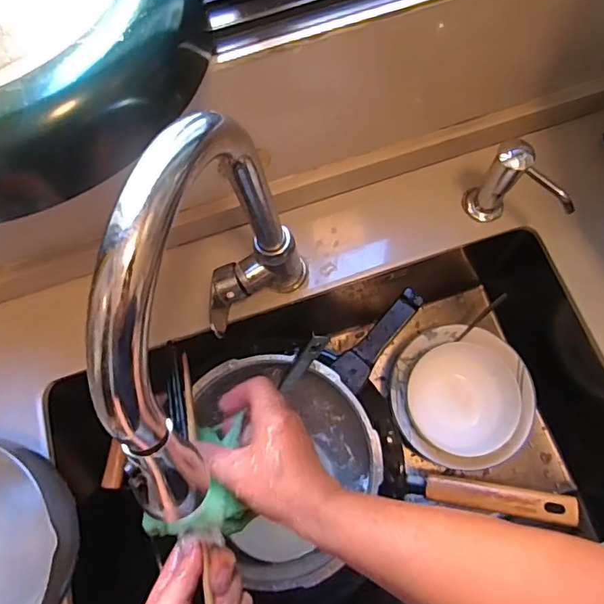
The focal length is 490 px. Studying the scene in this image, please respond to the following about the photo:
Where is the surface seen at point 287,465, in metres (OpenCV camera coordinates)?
(-0.010, 0.132, 0.408)

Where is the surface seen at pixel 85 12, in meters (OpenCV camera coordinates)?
(-0.138, -0.187, 0.307)

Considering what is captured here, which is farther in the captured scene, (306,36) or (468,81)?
(468,81)

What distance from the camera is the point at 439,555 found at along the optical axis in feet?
1.151

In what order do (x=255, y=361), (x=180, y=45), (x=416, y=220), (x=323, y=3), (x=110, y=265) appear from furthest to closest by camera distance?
1. (x=416, y=220)
2. (x=255, y=361)
3. (x=323, y=3)
4. (x=180, y=45)
5. (x=110, y=265)

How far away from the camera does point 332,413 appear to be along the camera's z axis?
0.670 m

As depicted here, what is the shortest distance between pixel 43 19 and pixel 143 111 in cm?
7.8

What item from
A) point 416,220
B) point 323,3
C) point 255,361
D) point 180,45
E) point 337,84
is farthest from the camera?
point 337,84

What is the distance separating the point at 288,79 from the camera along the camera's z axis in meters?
0.774

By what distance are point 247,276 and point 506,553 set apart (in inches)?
13.50

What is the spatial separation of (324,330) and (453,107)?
0.399m

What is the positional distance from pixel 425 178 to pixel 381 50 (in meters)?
0.211

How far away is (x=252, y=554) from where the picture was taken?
0.628m

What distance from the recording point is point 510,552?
0.335m

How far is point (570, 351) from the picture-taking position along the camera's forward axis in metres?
0.711

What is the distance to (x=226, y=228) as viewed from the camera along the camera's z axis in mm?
623

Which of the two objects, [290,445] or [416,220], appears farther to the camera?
[416,220]

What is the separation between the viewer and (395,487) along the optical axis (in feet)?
2.178

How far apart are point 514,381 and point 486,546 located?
0.386 meters

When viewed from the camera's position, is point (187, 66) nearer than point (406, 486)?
Yes

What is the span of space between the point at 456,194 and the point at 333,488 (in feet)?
1.331

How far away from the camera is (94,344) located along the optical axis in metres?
0.229

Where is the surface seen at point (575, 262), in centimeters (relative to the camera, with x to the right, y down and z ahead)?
(33.1, -4.9, 57.0)
